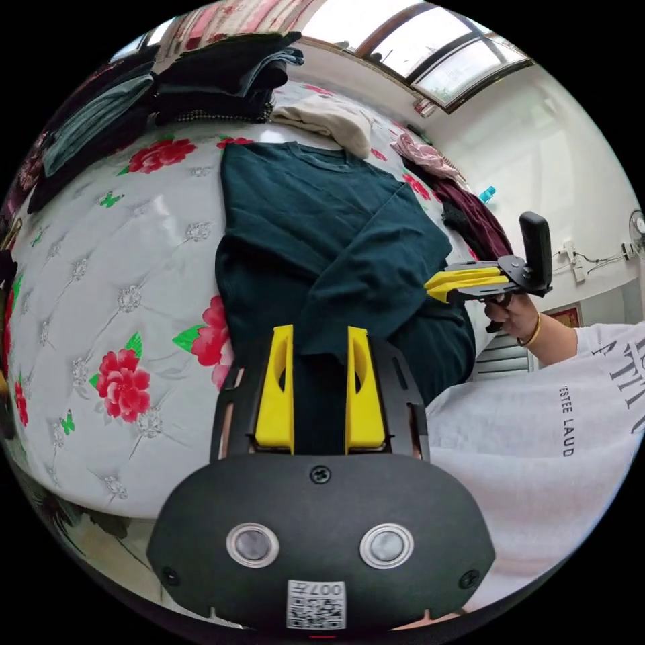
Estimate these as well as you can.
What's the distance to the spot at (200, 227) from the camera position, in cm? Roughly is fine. Somewhere near 18 centimeters.
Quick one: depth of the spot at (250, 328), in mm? Approximately 183 millimeters.
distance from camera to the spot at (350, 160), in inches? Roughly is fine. That's 13 inches.
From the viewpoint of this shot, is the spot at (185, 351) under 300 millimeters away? Yes
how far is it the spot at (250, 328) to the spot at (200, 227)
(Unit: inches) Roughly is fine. ~6 inches
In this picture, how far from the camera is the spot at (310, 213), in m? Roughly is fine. I'd say 0.24 meters.
